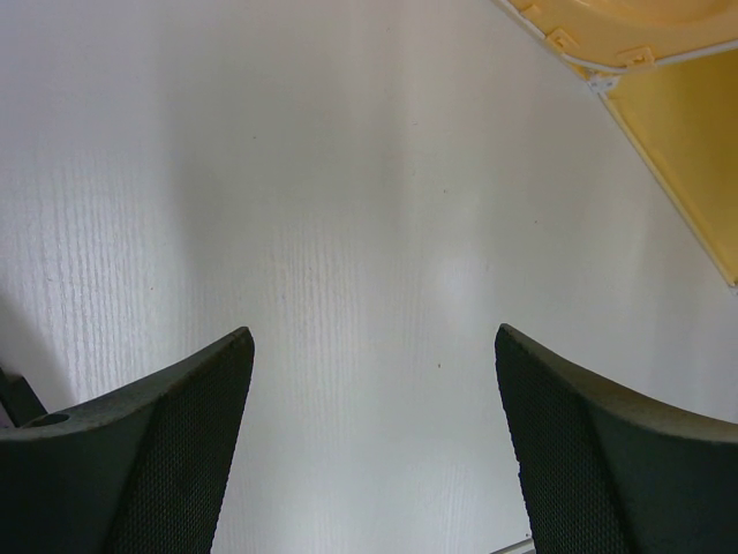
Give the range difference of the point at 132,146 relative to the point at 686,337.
-0.246 meters
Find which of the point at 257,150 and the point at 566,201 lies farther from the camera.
the point at 566,201
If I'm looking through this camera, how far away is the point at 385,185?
0.316 meters
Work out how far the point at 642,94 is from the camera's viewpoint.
0.394 meters
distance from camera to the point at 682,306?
0.482 meters
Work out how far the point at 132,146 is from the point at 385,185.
0.158 meters
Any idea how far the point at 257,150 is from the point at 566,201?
0.261 meters
